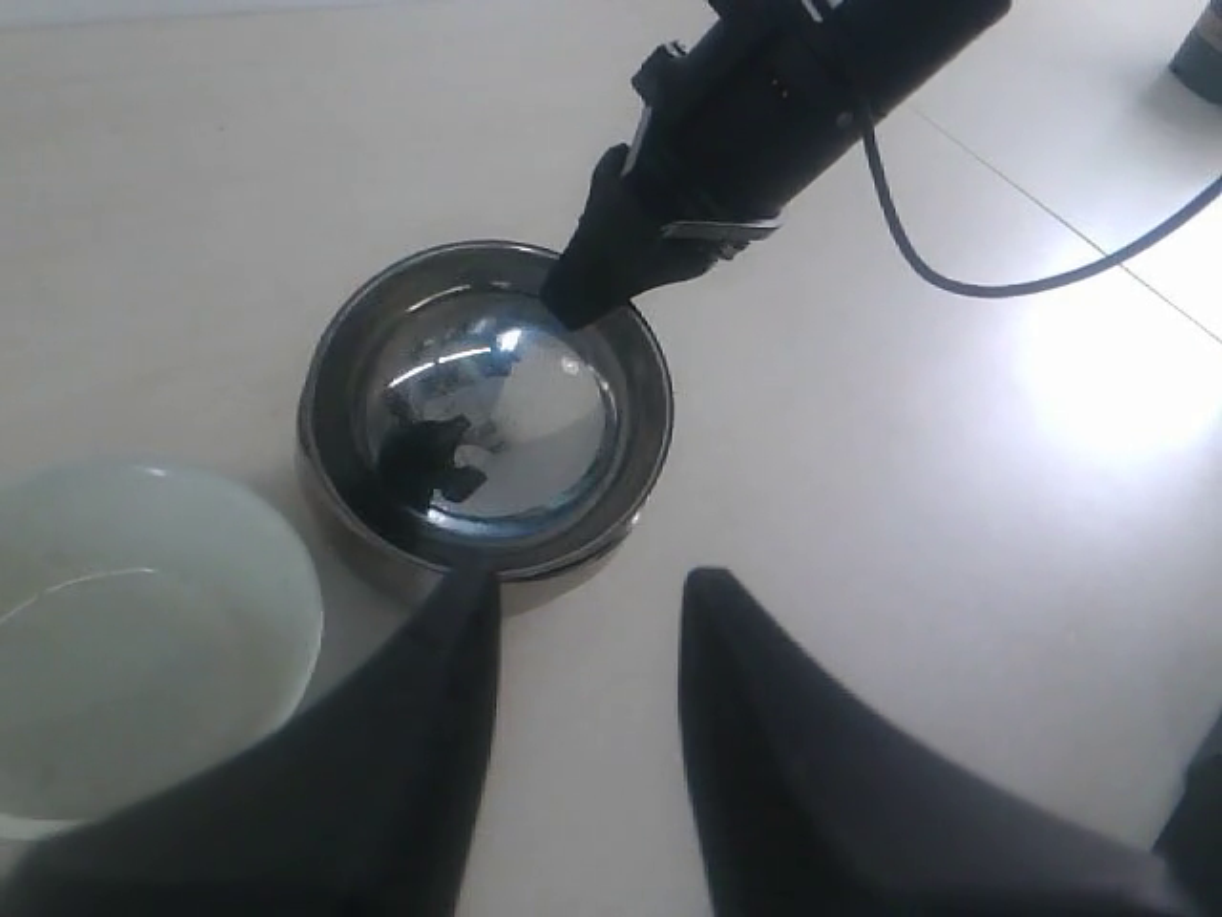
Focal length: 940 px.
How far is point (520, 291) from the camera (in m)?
0.402
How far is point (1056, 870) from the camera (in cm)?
5.5
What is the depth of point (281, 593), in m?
0.333
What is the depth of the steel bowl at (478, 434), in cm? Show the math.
Real size ≈ 14.1 cm
Opposite edges: (306, 385), (671, 432)
Size in the image = √((671 - 306)² + (432 - 385)²) = 368 px
Distance = focal length · real size / size in the image = 940 · 14.1 / 368 = 36.0 cm
